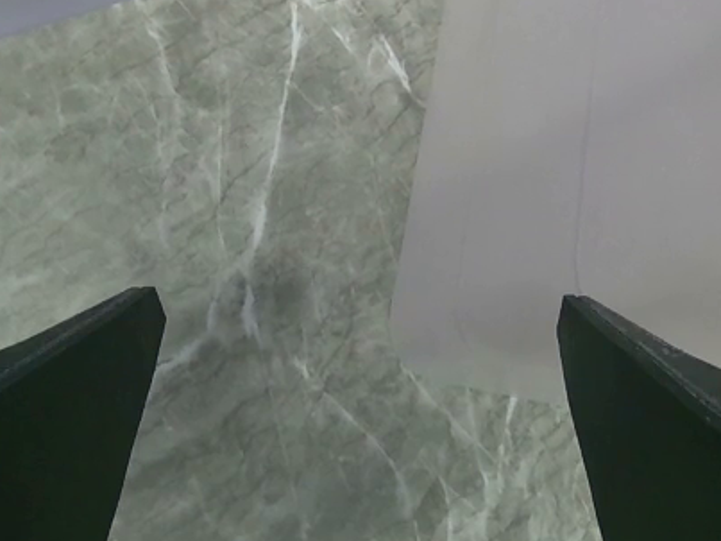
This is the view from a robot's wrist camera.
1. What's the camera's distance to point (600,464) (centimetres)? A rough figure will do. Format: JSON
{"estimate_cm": 12}
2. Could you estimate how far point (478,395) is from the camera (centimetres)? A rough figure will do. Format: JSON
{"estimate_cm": 33}
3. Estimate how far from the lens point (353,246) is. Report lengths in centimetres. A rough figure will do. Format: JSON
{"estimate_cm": 33}
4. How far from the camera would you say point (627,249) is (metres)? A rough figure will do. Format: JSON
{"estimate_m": 0.16}
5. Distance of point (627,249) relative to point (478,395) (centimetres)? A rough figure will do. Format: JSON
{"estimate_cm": 18}
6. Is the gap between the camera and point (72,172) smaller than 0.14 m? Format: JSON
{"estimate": false}
